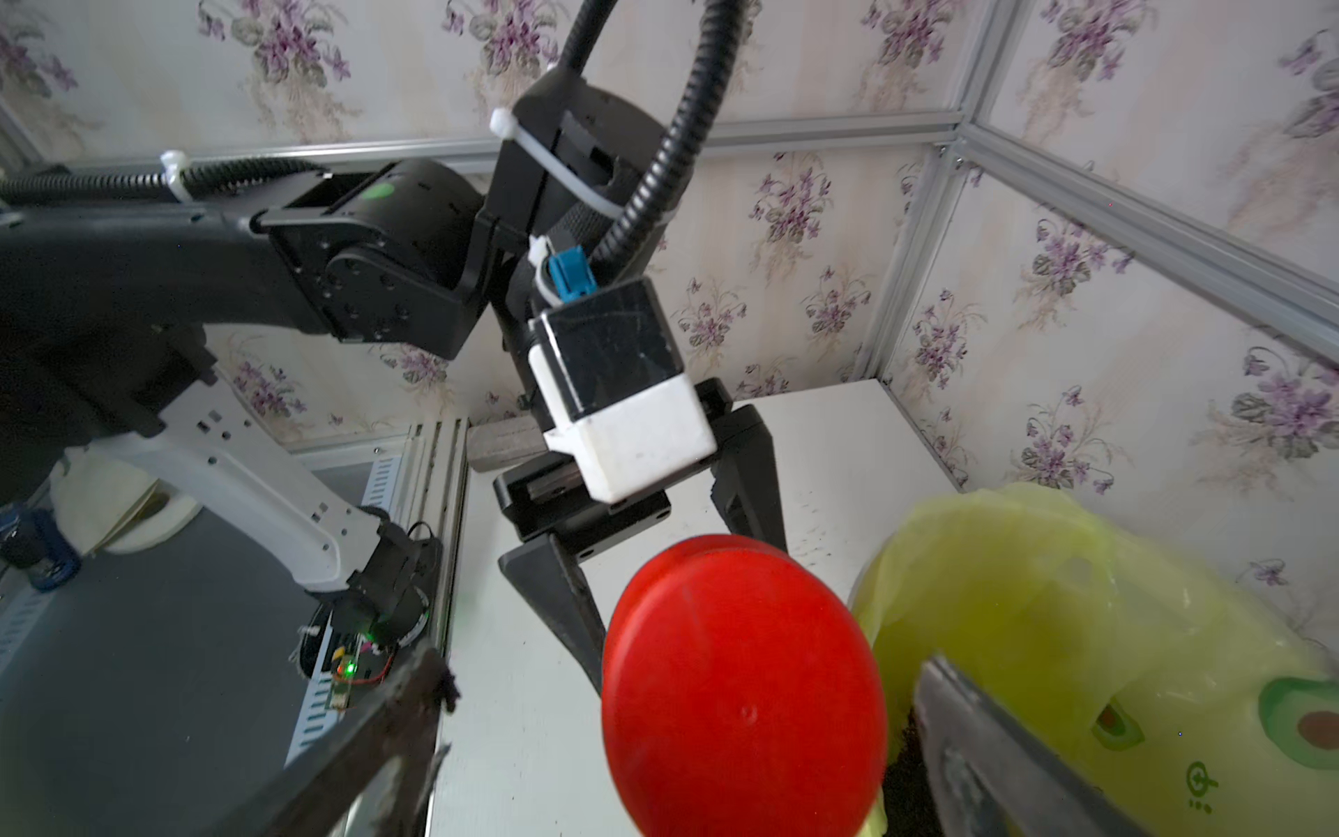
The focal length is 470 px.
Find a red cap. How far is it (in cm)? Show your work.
Location: (741, 710)
Edge pixels: (603, 685), (880, 685)
Span in pixels = 880 - 603 = 277 px
True span ≈ 6.4 cm
Distance = focal length · true span / span in pixels = 470 · 6.4 / 277 = 10.9 cm
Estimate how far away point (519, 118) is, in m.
0.166
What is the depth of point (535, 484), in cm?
17.8
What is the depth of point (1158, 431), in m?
0.470
